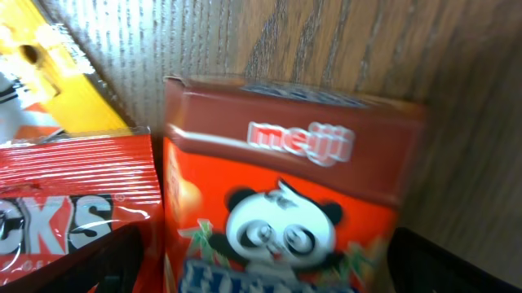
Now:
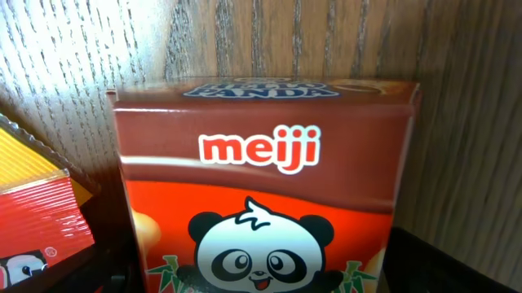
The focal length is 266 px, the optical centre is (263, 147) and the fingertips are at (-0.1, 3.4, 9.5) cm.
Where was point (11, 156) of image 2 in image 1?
[93, 110]
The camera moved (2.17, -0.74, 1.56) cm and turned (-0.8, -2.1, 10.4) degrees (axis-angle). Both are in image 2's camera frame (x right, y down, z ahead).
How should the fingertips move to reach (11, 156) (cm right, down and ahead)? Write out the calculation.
Match in image 1: (93, 110)
Lens distortion: small
Without the rotation = (93, 110) rotated by (0.8, 2.1, -10.4) degrees = (102, 137)
Shift in x = 102 - 11 = 91 px
Pixels from centre = 102 - 263 = -161 px
Depth = (focal length * move right - pixels from centre * move ahead) / shift = (266 * 2.17 - (-161) * 1.56) / 91 = (577.22 - (-251.16)) / 91 = 828.38 / 91 = 9.1 cm
Right of the camera ≈ -8.8 cm
Down from the camera ≈ 0.3 cm
Offset = (right, down, depth) - fingertips = (-8.8, 0.3, 9.1) - (-0.1, 3.4, 9.5) = (-8.7, -3.1, -0.4) cm
If I closed now, would that point be between the fingertips? no
